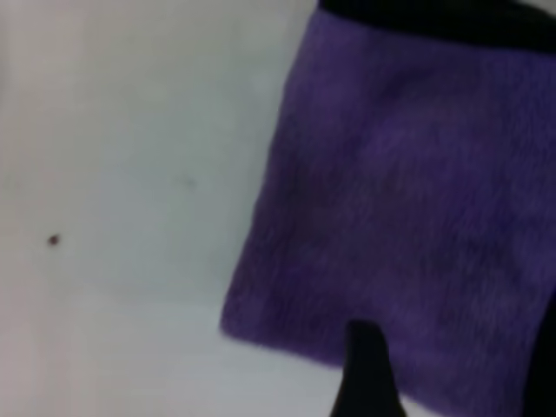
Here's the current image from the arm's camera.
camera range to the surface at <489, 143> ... 0.164 meters
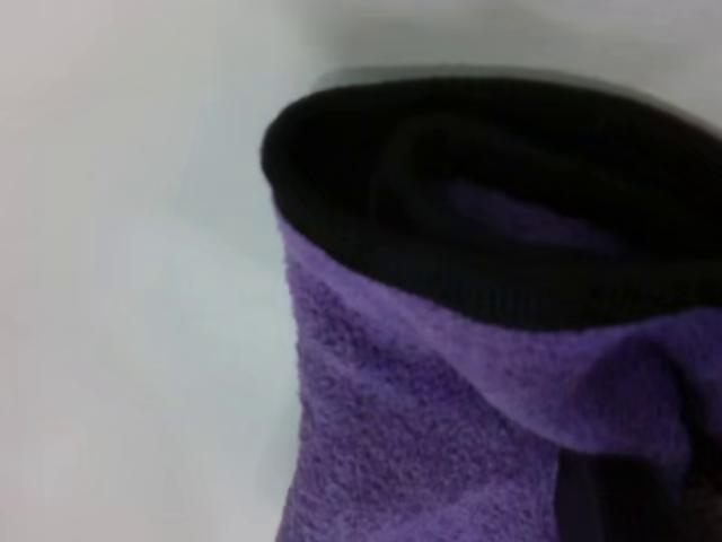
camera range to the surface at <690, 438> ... 0.113 meters
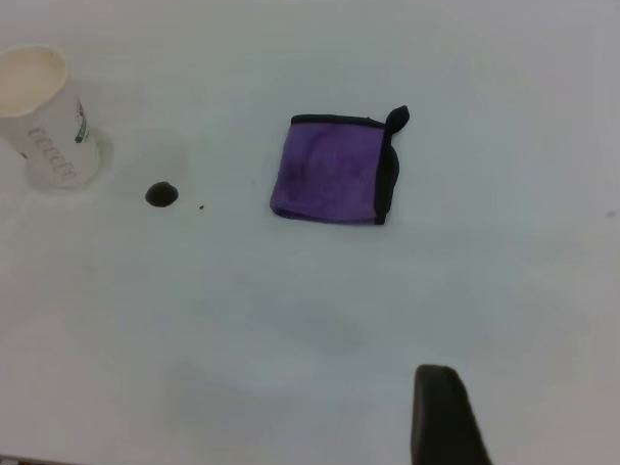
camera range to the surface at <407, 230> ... 0.562 meters
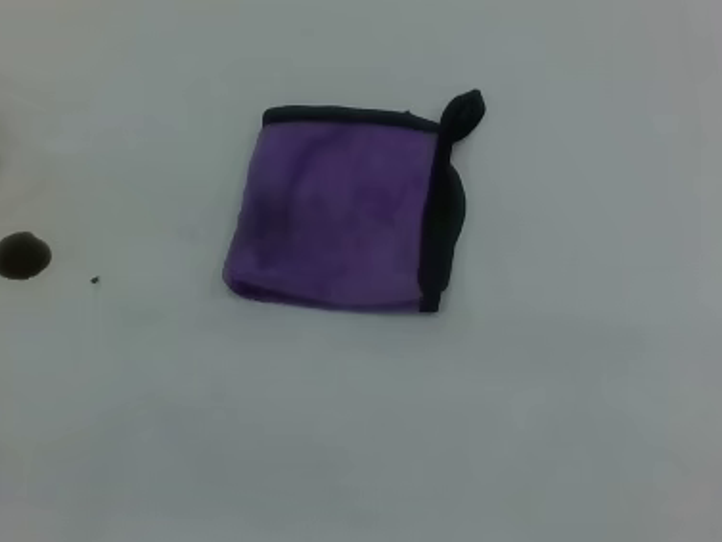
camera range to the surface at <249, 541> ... 0.502 meters
